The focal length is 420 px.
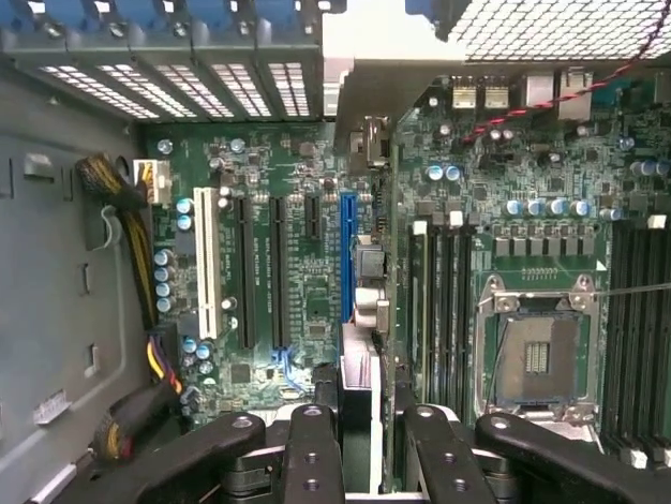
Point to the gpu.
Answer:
(363, 314)

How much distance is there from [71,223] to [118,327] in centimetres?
6.5

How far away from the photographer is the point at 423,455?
86 mm

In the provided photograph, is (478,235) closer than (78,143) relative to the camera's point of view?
No

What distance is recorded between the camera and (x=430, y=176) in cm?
23.9

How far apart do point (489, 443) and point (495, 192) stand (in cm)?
18.2

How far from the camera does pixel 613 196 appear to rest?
9.87 inches

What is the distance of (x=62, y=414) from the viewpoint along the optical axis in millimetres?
173

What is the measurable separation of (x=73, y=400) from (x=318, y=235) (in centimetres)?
14.2

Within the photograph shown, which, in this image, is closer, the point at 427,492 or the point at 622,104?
the point at 427,492

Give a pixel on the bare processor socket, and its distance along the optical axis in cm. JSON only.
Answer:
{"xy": [535, 358], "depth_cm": 25.8}

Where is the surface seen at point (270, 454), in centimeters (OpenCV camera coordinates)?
(-1.5, 4.7, 9.7)

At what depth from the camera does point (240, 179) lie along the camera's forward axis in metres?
0.24

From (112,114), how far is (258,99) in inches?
3.09

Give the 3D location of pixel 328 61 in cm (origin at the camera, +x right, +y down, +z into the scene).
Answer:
(-0.3, -6.8, 15.1)

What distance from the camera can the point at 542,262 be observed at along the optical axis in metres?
0.25

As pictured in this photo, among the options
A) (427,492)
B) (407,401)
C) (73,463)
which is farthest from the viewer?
(73,463)

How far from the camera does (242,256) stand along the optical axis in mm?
246

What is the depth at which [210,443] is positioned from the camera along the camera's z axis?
92 millimetres
